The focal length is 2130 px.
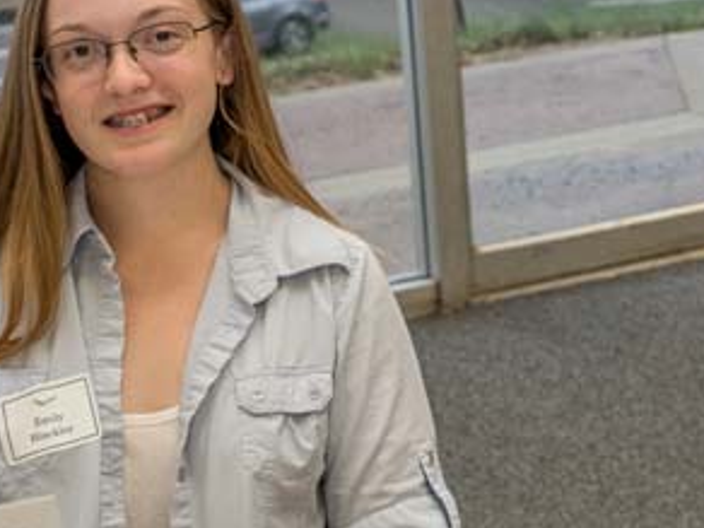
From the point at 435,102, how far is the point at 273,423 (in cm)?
317

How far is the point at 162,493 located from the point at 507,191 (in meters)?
3.44

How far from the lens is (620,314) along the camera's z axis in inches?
204

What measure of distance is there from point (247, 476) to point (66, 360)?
217mm

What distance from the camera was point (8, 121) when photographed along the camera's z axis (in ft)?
7.34

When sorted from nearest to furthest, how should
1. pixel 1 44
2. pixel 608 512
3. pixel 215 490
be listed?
pixel 215 490
pixel 608 512
pixel 1 44

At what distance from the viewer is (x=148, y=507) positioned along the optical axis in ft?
6.98

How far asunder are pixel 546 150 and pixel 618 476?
1.54 metres

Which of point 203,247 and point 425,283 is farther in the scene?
point 425,283

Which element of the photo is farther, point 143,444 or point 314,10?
point 314,10

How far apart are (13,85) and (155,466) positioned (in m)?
0.43

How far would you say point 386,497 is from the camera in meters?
2.15

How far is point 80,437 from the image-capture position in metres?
2.11

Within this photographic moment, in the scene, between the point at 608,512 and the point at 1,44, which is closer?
the point at 608,512

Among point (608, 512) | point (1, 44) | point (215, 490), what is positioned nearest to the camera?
point (215, 490)

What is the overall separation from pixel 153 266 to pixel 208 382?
0.17 m

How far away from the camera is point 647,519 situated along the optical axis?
3.91 m

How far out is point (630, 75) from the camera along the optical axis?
220 inches

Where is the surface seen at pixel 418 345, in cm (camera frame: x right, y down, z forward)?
(16, 19, 502)

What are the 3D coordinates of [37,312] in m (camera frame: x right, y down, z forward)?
(-0.31, 0.05, 2.16)

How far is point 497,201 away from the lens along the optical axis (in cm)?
548

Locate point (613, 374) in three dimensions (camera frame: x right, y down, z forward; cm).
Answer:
(59, 25, 474)

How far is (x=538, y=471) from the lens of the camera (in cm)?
421
